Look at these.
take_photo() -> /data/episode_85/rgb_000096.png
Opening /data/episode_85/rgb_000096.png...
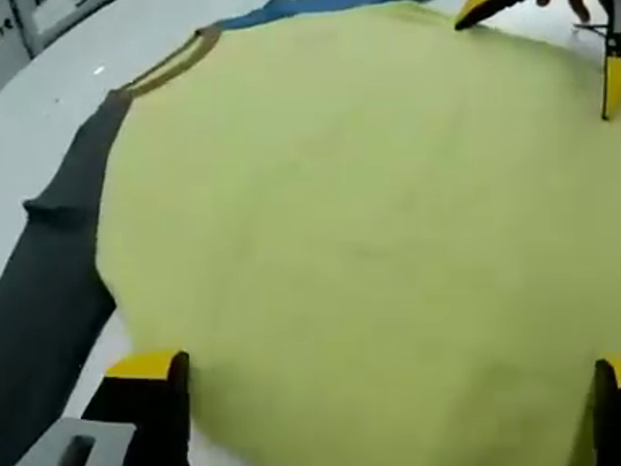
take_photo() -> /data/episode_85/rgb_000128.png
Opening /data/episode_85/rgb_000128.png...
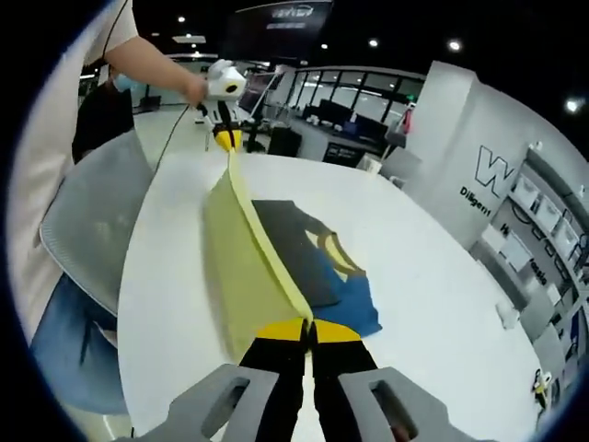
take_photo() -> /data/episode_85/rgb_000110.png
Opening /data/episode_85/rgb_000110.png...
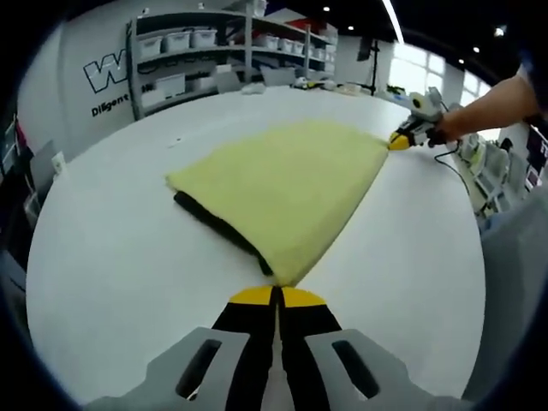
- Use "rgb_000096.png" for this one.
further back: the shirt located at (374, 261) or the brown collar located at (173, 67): brown collar
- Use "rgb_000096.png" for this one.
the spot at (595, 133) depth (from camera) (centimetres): 16
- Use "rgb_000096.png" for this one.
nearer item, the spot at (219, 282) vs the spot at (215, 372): spot at (215, 372)
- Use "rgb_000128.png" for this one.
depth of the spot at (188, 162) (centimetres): 54
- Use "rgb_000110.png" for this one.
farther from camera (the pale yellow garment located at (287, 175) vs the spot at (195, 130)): spot at (195, 130)
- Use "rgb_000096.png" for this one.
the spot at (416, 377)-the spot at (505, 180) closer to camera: spot at (416, 377)
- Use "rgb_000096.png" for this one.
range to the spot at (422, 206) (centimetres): 15
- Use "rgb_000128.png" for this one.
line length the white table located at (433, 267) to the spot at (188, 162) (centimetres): 86
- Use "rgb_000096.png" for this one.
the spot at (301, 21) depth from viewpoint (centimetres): 30
